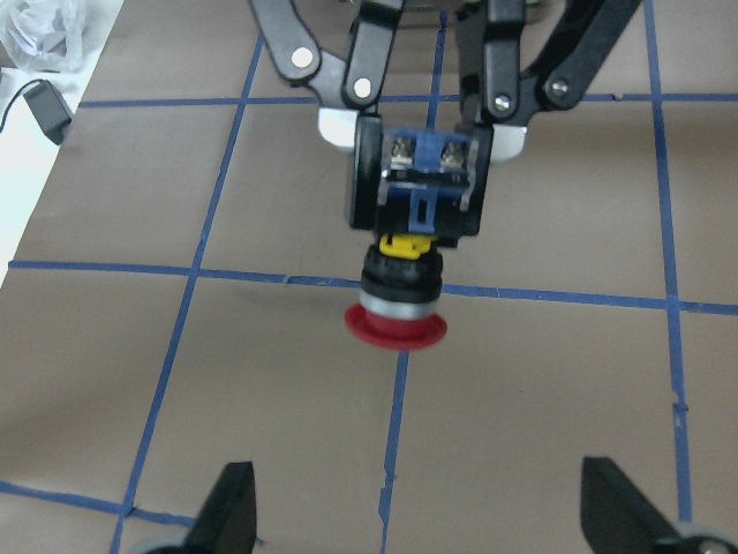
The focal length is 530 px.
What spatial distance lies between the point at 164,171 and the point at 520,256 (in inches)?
16.81

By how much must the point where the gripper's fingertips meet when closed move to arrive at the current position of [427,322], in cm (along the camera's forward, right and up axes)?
(10.7, 1.5, 3.6)

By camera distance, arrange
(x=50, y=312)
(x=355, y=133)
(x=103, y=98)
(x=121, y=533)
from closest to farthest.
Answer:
(x=355, y=133)
(x=121, y=533)
(x=50, y=312)
(x=103, y=98)

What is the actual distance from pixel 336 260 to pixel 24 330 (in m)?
0.355

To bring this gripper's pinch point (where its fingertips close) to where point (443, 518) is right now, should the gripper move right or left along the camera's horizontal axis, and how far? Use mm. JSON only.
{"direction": "right", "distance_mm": 47}

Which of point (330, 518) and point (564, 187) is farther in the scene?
point (564, 187)

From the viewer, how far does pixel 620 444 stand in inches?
17.60

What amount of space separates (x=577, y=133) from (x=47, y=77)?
30.08 inches

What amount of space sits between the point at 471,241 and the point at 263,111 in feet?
1.012

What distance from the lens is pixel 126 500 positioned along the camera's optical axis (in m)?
0.495

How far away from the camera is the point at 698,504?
42.1 cm

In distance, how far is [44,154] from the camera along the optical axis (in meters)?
0.722

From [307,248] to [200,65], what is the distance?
323 millimetres

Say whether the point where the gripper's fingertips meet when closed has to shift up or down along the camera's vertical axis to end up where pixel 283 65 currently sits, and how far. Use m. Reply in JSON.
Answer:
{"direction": "up", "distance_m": 0.141}

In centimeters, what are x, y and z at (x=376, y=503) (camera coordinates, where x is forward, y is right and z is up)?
(45.9, 0.4, -19.3)

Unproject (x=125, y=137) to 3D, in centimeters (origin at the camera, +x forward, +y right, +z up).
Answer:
(67.6, -31.2, 17.9)

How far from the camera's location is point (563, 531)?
42.9 cm

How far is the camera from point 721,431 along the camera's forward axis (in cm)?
43.9

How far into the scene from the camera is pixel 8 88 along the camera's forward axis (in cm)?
79.6

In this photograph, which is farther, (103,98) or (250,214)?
(103,98)

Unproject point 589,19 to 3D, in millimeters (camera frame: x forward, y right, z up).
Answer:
(211, 86, 103)

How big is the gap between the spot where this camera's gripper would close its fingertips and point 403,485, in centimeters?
32.5

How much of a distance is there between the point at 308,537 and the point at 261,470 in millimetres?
72

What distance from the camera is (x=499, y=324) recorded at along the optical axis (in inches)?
19.81

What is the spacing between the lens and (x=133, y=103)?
0.697 meters

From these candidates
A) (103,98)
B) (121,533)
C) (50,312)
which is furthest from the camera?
(103,98)

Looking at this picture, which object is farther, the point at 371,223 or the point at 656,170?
the point at 656,170
